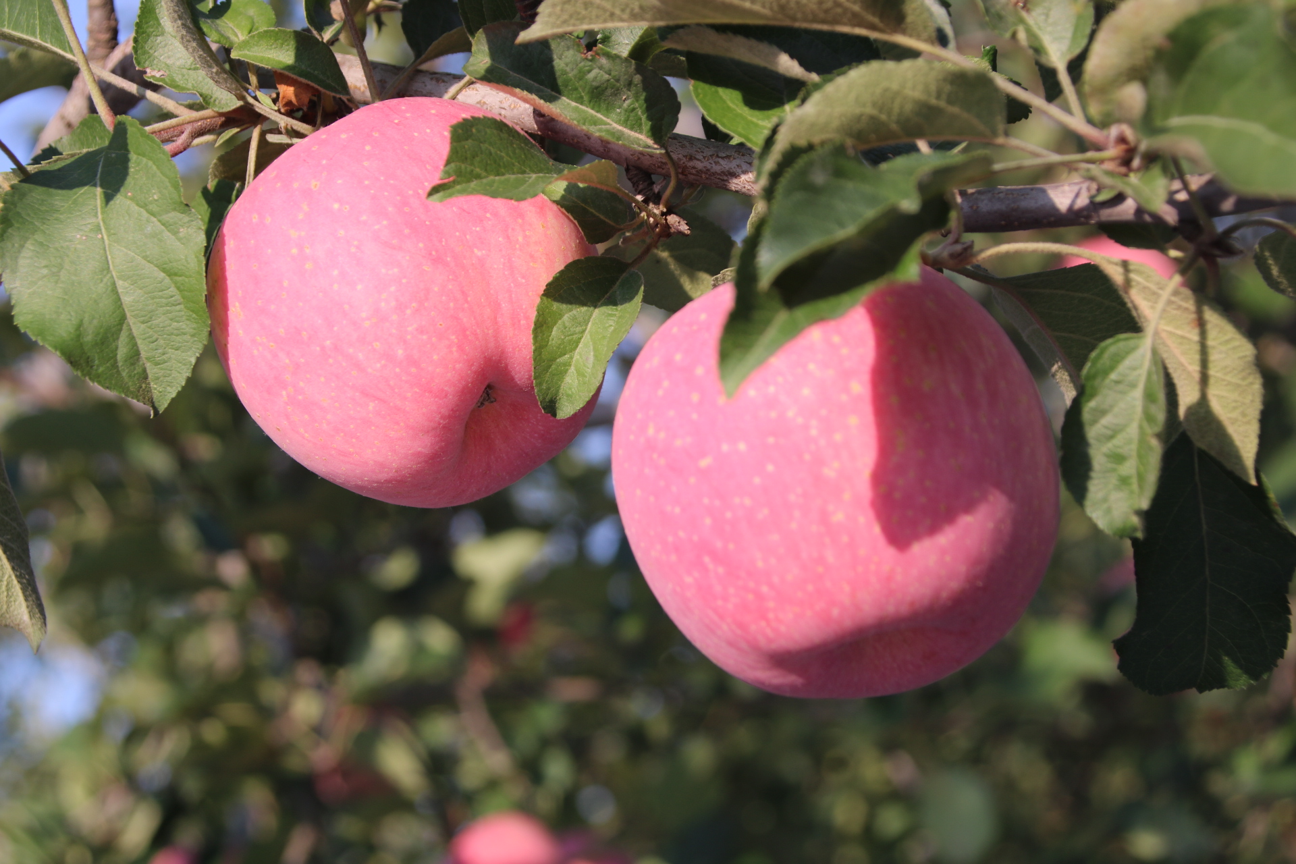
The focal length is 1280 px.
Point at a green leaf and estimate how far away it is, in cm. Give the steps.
Position in the image: (892, 109)
Endpoints: (780, 127), (1001, 94)
Apparent size = sqrt((1001 - 780)^2 + (127 - 94)^2) = 223 px
Actual size ≈ 3.9 cm
Depth = focal length * actual size / apparent size = 1280 * 3.9 / 223 = 22.4 cm
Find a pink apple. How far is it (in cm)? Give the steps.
Position in the image: (842, 491)
Endpoints: (619, 499), (1055, 483)
Apparent size = sqrt((1055 - 619)^2 + (499 - 483)^2) = 436 px
Actual size ≈ 9.0 cm
Depth = focal length * actual size / apparent size = 1280 * 9.0 / 436 = 26.4 cm
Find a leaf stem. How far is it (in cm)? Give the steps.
Position in the image: (1054, 160)
Endpoints: (990, 169), (1118, 153)
Apparent size = sqrt((1118 - 990)^2 + (169 - 153)^2) = 129 px
Actual size ≈ 2.3 cm
Depth = focal length * actual size / apparent size = 1280 * 2.3 / 129 = 22.8 cm
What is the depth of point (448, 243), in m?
0.289
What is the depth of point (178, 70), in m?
0.315
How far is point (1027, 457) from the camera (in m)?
0.271
